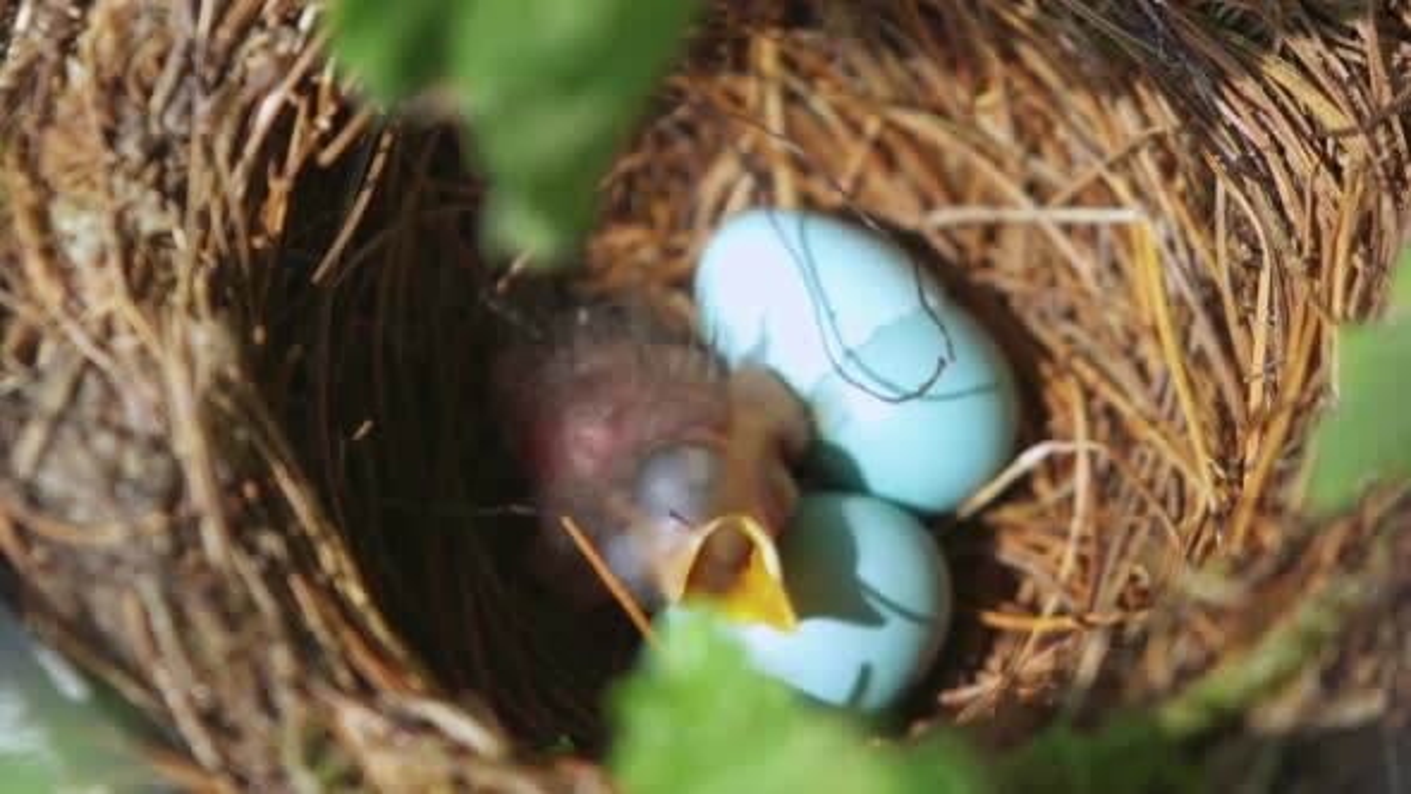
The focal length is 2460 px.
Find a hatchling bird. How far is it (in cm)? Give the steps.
Pixel: (649, 457)
Edge pixels: (508, 347), (790, 613)
Size in the image = sqrt((790 - 508)^2 + (613 - 347)^2) = 388 px
True size ≈ 2.8 cm
Depth = focal length * true size / size in the image = 2460 * 2.8 / 388 = 17.8 cm
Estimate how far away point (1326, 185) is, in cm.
16.8
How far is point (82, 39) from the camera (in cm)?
16.0
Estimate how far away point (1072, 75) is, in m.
0.19
